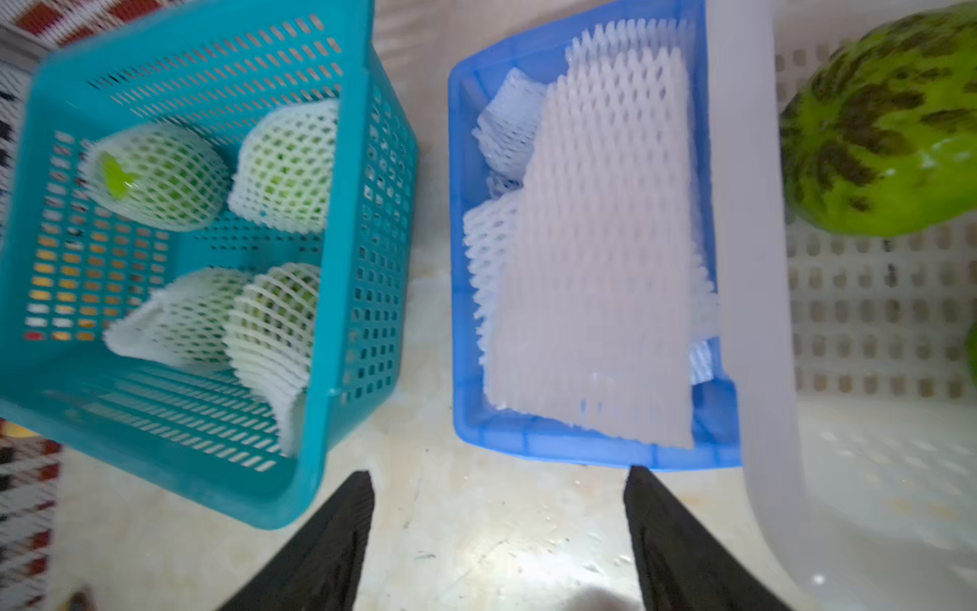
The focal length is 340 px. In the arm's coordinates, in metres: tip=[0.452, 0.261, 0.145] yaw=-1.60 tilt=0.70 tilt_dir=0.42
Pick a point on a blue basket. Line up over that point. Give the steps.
Blue basket: pixel (198, 68)
Spot straight below the gripper: (546, 439)
Gap right in the picture ~ -0.243 m
Gap up in the picture ~ 0.225 m
Picture right, in the arm's axes = (cos(yaw), sin(yaw)) = (cos(-1.60), sin(-1.60)) = (-0.029, -1.000)
Picture up, in the arm's axes = (-sin(yaw), cos(yaw)) = (1.000, -0.029)
Move = gap right * picture right + gap up * picture up = -0.243 * (-0.029, -1.000) + 0.225 * (1.000, -0.029) = (0.232, 0.236) m
New position = tip + move = (0.452, 0.261) + (0.232, 0.236) = (0.684, 0.497) m
Length of the move = sqrt(0.232**2 + 0.236**2) = 0.331 m
Lined up before the move (within 0.02 m)? 0.331 >= 0.02, so no
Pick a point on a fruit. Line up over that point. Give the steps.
Fruit: pixel (880, 121)
Spot straight below the gripper: (546, 439)
Gap right in the picture ~ 0.122 m
Gap up in the picture ~ 0.112 m
Picture right, in the arm's axes = (cos(yaw), sin(yaw)) = (cos(-1.60), sin(-1.60)) = (-0.029, -1.000)
Picture up, in the arm's axes = (-sin(yaw), cos(yaw)) = (1.000, -0.029)
Move = gap right * picture right + gap up * picture up = 0.122 * (-0.029, -1.000) + 0.112 * (1.000, -0.029) = (0.108, -0.125) m
New position = tip + move = (0.452, 0.261) + (0.108, -0.125) = (0.560, 0.136) m
Length of the move = sqrt(0.108**2 + (-0.125)**2) = 0.165 m
Lined up before the move (within 0.02 m)? 0.165 >= 0.02, so no
